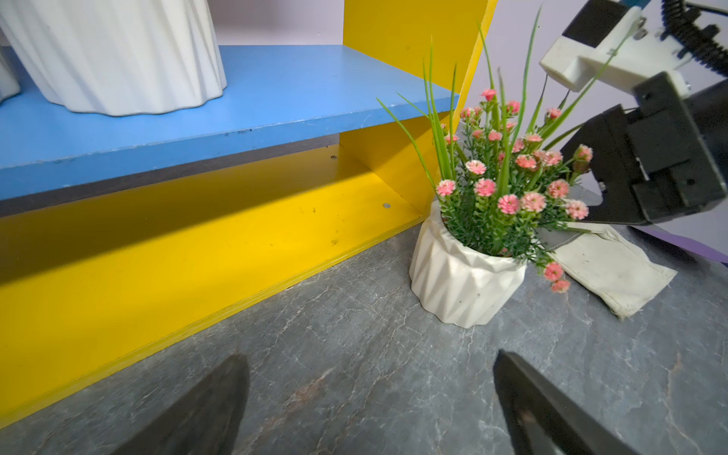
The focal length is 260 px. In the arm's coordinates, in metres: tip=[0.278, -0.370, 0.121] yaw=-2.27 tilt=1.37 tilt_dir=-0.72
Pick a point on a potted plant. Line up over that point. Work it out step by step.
Potted plant: at (501, 190)
Going straight down, the gripper lands at: (348, 449)
Error right in the picture ~ 0.072 m
Error up in the picture ~ 0.080 m
Picture right, in the arm's axes = (cos(yaw), sin(yaw)) = (cos(-2.27), sin(-2.27)) = (-0.644, -0.765)
Picture up, in the arm's axes = (-sin(yaw), cos(yaw)) = (0.765, -0.644)
Move = error right * picture right + error up * picture up = 0.072 * (-0.644, -0.765) + 0.080 * (0.765, -0.644) = (0.015, -0.107) m
Goal = tip + move = (0.278, -0.370) + (0.015, -0.107) = (0.293, -0.477) m
Length of the move = sqrt(0.015**2 + (-0.107)**2) = 0.108 m
Lined up before the move (within 0.02 m)? 0.108 >= 0.02, so no
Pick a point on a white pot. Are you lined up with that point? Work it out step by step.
White pot: at (463, 281)
Going straight down, the gripper lands at: (348, 449)
Error right in the picture ~ 0.077 m
Error up in the picture ~ 0.082 m
Picture right, in the arm's axes = (cos(yaw), sin(yaw)) = (cos(-2.27), sin(-2.27)) = (-0.644, -0.765)
Picture up, in the arm's axes = (-sin(yaw), cos(yaw)) = (0.765, -0.644)
Move = error right * picture right + error up * picture up = 0.077 * (-0.644, -0.765) + 0.082 * (0.765, -0.644) = (0.013, -0.112) m
Goal = tip + move = (0.278, -0.370) + (0.013, -0.112) = (0.291, -0.482) m
Length of the move = sqrt(0.013**2 + (-0.112)**2) = 0.113 m
Lined up (within 0.02 m)? 0.113 >= 0.02, so no
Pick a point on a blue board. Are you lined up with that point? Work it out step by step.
Blue board: at (299, 92)
Going straight down, the gripper lands at: (348, 449)
Error right in the picture ~ -0.057 m
Error up in the picture ~ 0.162 m
Picture right, in the arm's axes = (cos(yaw), sin(yaw)) = (cos(-2.27), sin(-2.27)) = (-0.644, -0.765)
Picture up, in the arm's axes = (-sin(yaw), cos(yaw)) = (0.765, -0.644)
Move = error right * picture right + error up * picture up = -0.057 * (-0.644, -0.765) + 0.162 * (0.765, -0.644) = (0.161, -0.061) m
Goal = tip + move = (0.278, -0.370) + (0.161, -0.061) = (0.439, -0.431) m
Length of the move = sqrt(0.161**2 + (-0.061)**2) = 0.172 m
Lined up (within 0.02 m)? 0.172 >= 0.02, so no
